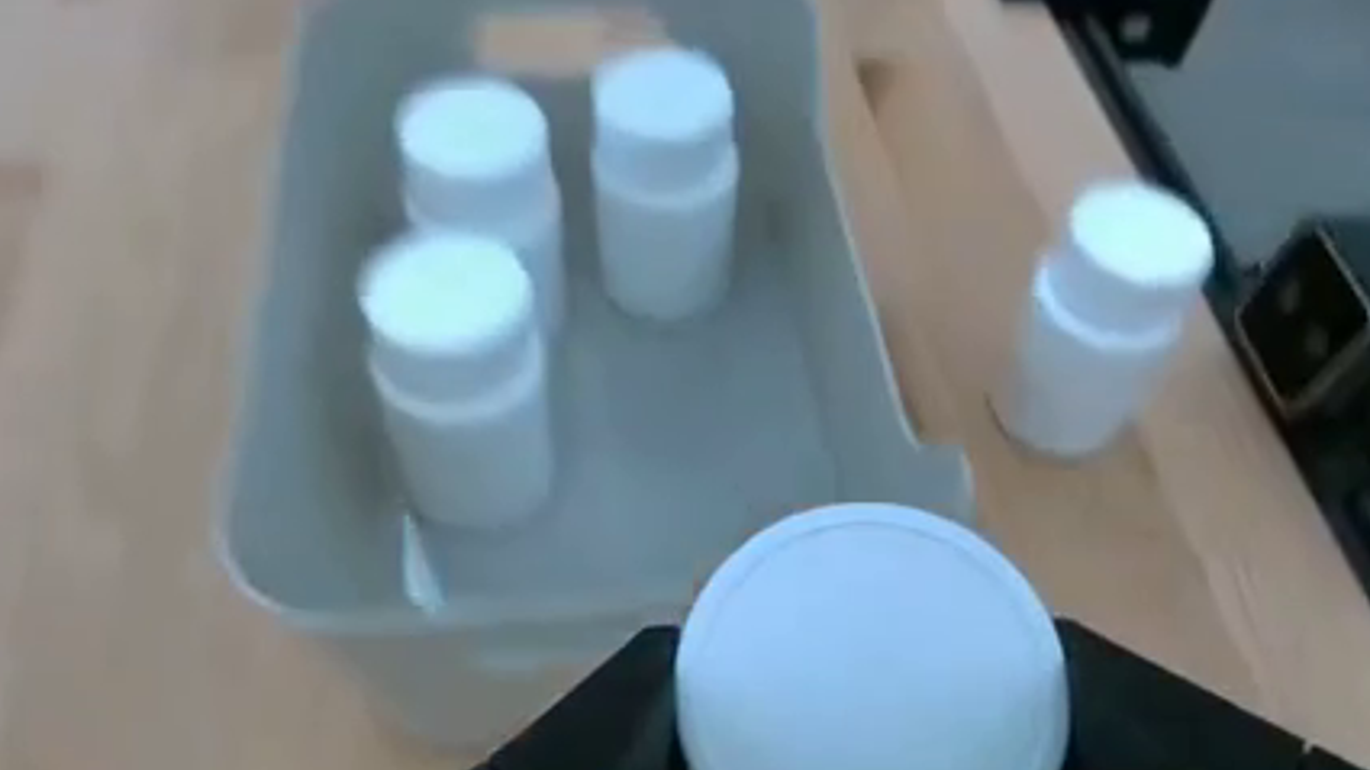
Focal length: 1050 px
Q1. If the cap at pixel (x=868, y=671) tows the bottle at pixel (x=1126, y=259) behind it, which way is the pair heading in the image, left or right?
A1. left

Q2. Panning a tight window horizontally from the cap at pixel (x=868, y=671) toward the bottle at pixel (x=1126, y=259): is that a pan to the right or left?
A2. right

